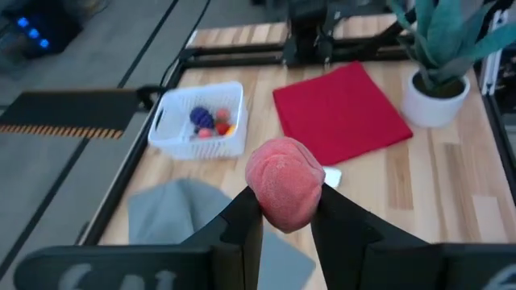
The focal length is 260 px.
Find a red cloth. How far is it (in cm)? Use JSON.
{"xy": [339, 116], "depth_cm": 55.4}
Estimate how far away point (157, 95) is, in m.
0.72
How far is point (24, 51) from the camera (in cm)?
295.9
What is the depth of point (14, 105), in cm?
252.6
